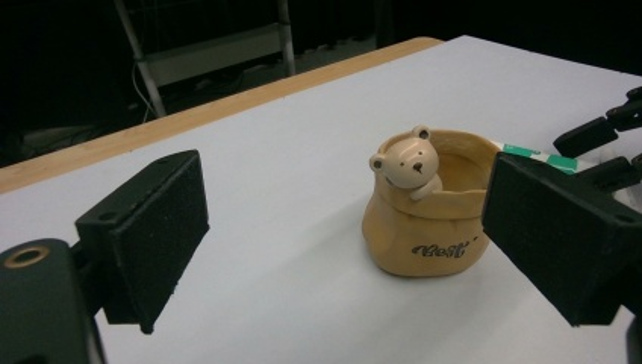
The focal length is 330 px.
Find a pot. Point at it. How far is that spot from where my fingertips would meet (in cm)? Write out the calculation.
Where the fingertips would meet: at (335, 168), depth ≈ 10.8 cm
Pot: at (422, 220), depth ≈ 18.9 cm
Forward = object depth - fingertip depth = 18.9 - 10.8 = 8.1 cm
Right of the fingertips ≈ 5.4 cm
Down from the fingertips ≈ 2.7 cm
Distance = √(forward² + right² + down²) = √(8.1² + 5.4² + 2.7²) = 10.1 cm
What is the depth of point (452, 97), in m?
0.43
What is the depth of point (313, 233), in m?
0.26
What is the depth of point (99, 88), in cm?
150.6
